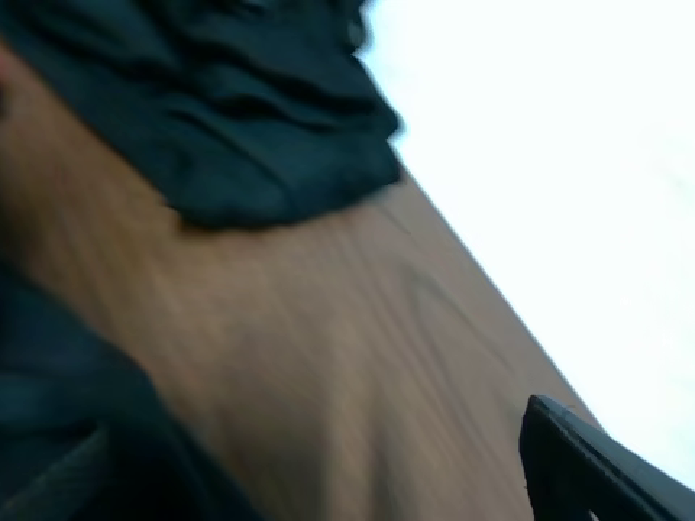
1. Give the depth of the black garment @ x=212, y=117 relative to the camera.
0.220 meters
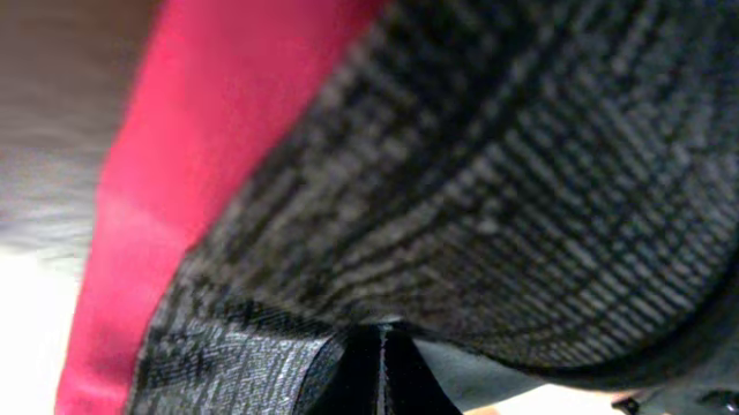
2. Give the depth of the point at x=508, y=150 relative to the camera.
0.065 meters
